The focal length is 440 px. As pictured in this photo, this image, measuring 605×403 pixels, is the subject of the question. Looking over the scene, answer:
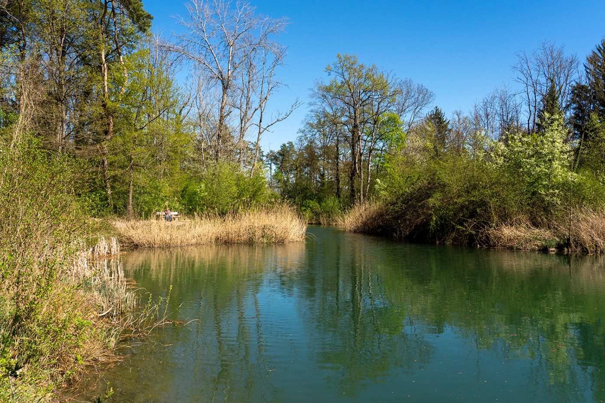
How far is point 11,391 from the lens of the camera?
2.97m

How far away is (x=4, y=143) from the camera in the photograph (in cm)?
810

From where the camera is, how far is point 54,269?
15.0 ft

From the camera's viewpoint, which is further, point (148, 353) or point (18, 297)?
point (148, 353)

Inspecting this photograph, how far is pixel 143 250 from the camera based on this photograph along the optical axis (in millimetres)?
16585

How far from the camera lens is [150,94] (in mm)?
21966

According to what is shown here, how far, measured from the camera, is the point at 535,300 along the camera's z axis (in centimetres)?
864

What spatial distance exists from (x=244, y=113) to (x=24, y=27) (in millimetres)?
11934

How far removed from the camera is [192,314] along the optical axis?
7.40m

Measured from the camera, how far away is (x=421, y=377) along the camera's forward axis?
15.9 ft

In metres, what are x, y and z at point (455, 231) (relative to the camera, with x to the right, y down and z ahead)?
(6.98, 1.38, 19.90)

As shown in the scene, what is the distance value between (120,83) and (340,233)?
14.9 metres

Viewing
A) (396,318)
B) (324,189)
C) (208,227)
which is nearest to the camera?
(396,318)

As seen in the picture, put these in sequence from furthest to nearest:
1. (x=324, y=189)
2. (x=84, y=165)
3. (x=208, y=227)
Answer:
(x=324, y=189)
(x=208, y=227)
(x=84, y=165)

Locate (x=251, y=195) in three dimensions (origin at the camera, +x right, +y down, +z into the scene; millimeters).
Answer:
(-2580, -290, 22240)

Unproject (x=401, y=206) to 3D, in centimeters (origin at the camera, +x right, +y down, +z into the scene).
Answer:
(525, 25, 2310)

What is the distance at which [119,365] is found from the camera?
502 cm

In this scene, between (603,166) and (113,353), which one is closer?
(113,353)

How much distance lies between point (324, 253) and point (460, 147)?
2078 cm

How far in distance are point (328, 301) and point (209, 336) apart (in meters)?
3.00

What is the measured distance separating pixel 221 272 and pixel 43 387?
8.32 meters

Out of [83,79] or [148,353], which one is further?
[83,79]

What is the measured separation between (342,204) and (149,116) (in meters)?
20.4
